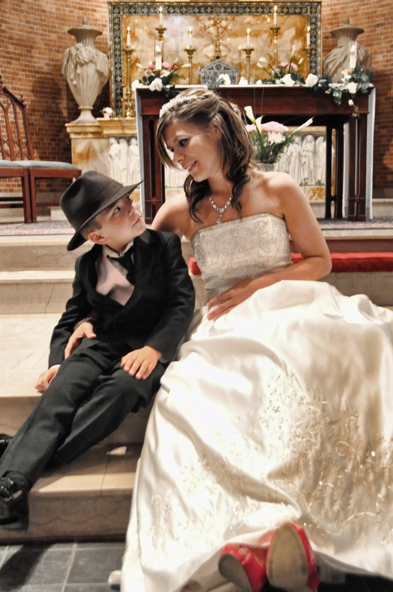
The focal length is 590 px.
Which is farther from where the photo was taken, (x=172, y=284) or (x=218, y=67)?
(x=218, y=67)

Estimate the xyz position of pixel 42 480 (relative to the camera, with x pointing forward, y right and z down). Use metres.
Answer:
(1.98, -0.51, 0.61)

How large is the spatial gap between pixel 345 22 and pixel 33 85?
15.0 feet

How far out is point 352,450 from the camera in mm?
1599

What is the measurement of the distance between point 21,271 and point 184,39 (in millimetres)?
5155

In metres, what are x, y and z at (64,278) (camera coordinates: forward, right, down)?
(3.90, -0.87, -0.11)

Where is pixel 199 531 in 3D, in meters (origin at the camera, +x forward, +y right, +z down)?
(1.54, 0.01, 0.61)

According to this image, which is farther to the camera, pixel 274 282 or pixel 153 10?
pixel 153 10

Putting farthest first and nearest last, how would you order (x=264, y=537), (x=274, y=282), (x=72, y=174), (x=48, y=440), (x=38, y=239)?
(x=72, y=174), (x=38, y=239), (x=274, y=282), (x=48, y=440), (x=264, y=537)

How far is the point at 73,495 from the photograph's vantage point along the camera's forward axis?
192 centimetres

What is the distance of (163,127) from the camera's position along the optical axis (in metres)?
2.13

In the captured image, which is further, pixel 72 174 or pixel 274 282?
pixel 72 174

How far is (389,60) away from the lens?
28.0 ft

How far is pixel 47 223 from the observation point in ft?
21.6

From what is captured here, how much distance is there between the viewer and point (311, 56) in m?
8.14

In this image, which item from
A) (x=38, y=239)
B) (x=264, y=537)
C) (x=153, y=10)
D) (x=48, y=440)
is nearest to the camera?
(x=264, y=537)

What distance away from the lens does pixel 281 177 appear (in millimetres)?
2340

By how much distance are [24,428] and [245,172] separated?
1254mm

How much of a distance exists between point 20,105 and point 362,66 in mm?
4690

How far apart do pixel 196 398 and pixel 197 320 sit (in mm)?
609

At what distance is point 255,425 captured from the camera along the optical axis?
64.4 inches

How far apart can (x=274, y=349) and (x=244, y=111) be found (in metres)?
4.16

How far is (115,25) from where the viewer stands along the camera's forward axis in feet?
26.4
